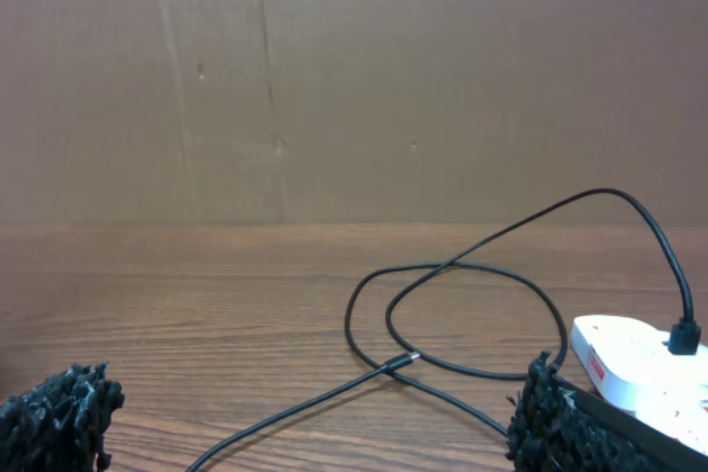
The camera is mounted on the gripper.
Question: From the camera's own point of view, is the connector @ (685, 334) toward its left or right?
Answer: Right

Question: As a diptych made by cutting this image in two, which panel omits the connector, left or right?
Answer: Left

